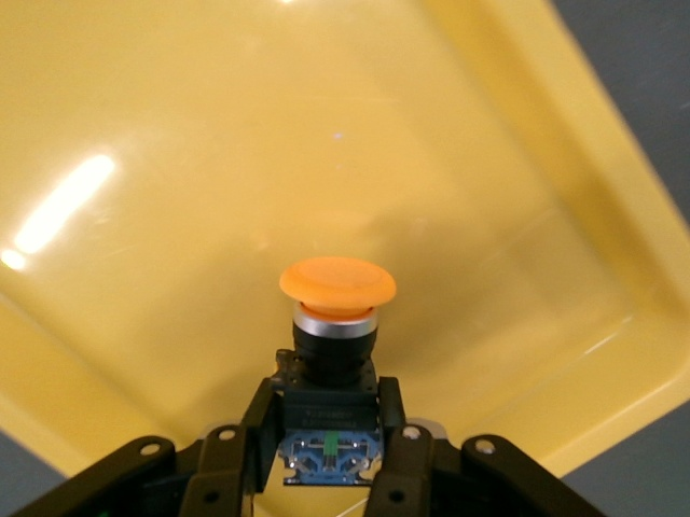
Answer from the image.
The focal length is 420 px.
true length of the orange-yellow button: 39 millimeters
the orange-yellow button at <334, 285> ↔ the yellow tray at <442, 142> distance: 79 millimeters
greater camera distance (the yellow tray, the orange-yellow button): the yellow tray
